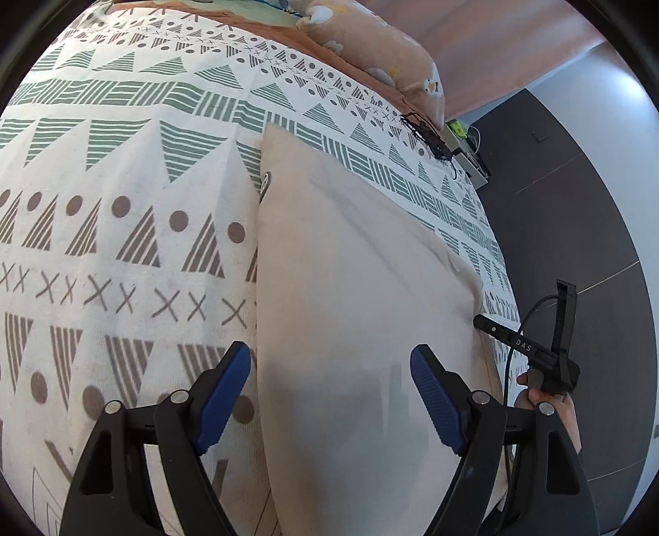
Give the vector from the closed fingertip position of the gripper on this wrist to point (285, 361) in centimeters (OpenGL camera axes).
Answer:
(-2.4, -1.2, -0.7)

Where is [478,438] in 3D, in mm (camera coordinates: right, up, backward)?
(42, -44, -51)

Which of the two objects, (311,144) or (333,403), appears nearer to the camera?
(333,403)

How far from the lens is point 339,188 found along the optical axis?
8.55 inches

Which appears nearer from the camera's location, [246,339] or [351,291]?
[246,339]

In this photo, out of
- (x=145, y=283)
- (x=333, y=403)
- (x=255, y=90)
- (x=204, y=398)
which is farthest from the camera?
(x=255, y=90)

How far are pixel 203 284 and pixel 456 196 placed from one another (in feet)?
1.772

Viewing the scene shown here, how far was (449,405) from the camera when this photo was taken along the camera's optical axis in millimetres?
71

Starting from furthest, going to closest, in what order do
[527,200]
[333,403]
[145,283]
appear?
[527,200] → [333,403] → [145,283]

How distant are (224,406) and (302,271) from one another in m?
0.100

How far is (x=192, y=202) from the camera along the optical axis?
15.5 centimetres

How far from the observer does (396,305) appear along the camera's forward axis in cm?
20.4

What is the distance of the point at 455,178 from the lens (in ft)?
1.829

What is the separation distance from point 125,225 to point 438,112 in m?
0.958

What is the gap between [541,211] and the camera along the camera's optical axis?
1.031 m

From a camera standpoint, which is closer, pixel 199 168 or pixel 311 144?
pixel 199 168

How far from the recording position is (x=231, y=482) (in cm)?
10.2

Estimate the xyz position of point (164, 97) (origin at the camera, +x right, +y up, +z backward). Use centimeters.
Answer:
(-16.1, 17.8, -16.2)

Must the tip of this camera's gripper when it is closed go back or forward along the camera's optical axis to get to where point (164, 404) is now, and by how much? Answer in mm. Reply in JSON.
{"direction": "back", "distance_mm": 68}

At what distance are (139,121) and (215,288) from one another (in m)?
0.169

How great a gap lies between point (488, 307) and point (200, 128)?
1.548ft

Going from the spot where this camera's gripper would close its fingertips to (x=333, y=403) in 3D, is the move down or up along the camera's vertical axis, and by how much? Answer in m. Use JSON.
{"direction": "down", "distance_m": 0.039}

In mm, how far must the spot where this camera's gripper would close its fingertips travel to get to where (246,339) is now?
52

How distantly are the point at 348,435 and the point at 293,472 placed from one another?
4.2cm

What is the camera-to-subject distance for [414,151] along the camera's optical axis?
461 mm

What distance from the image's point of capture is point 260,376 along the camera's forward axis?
133 millimetres

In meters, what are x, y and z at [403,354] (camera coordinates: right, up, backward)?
(0.059, -0.059, -0.187)
